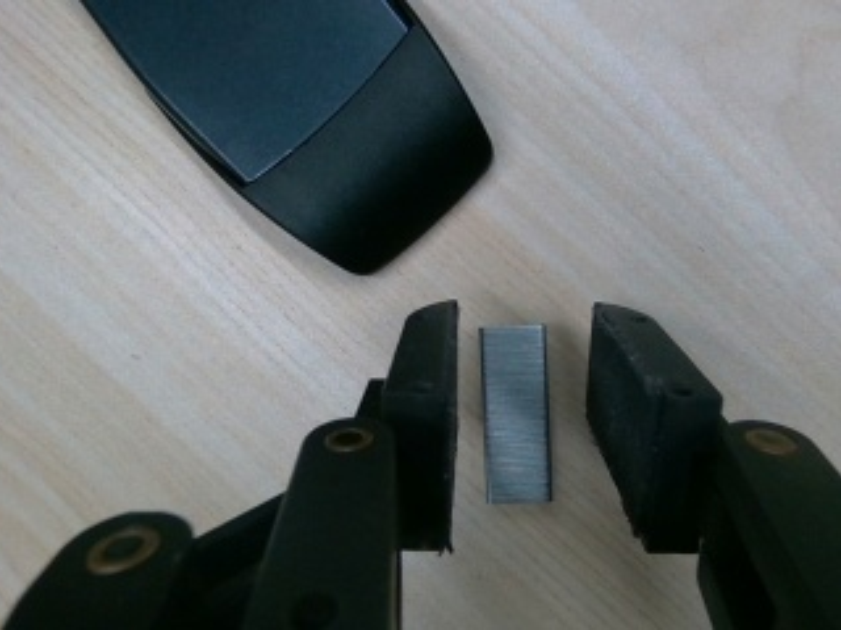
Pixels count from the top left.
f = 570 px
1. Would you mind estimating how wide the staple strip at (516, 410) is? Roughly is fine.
11 millimeters
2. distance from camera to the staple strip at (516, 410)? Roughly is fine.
95 millimeters
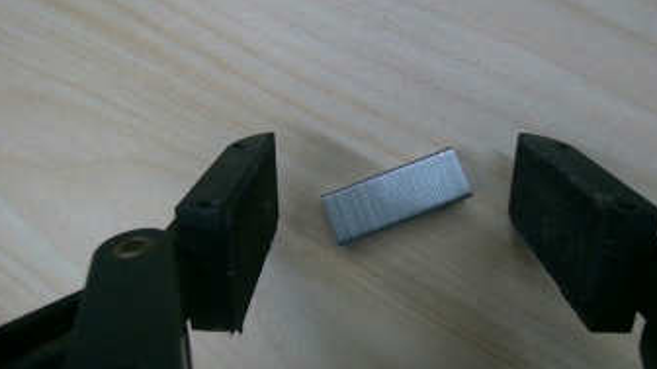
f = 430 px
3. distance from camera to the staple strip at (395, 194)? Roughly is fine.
99 millimeters
